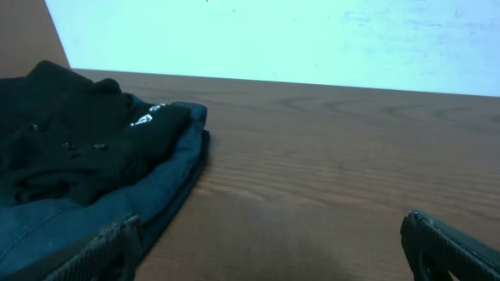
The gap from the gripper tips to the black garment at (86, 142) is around 25 centimeters.
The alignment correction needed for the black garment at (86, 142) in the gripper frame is 18 centimeters left and 6 centimeters down.
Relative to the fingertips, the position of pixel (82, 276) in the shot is lower.
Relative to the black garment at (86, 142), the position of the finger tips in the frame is lower.
